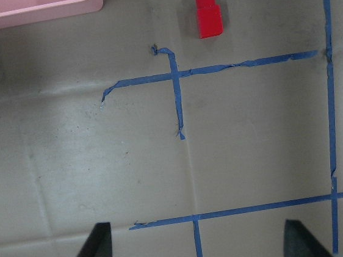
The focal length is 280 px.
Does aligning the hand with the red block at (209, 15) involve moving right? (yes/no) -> Yes.
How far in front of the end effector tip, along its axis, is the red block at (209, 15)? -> ~0.250 meters.
